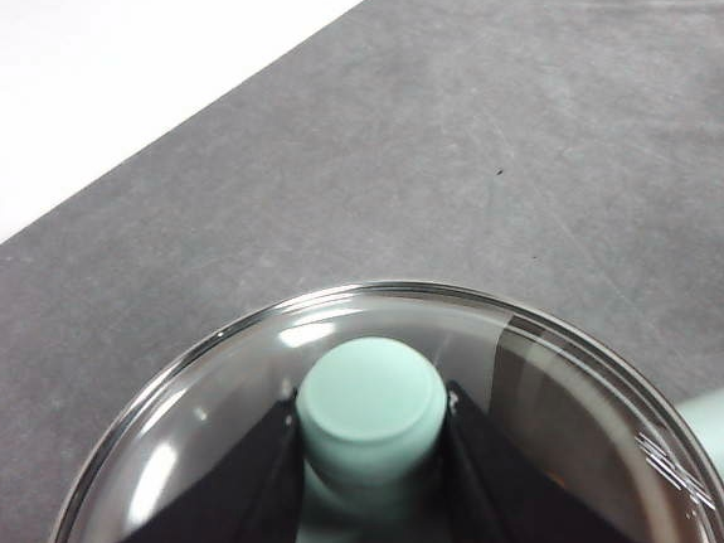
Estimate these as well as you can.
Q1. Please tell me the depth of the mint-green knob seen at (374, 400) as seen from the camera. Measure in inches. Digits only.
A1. 4.1

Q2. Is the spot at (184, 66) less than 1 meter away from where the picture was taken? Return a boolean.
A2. True

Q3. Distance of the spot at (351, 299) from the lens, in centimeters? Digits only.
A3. 18.5

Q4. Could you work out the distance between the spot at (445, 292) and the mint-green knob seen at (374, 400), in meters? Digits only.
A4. 0.081

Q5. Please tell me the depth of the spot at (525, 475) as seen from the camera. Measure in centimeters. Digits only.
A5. 8.3

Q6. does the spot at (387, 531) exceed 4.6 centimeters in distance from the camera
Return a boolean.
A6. True

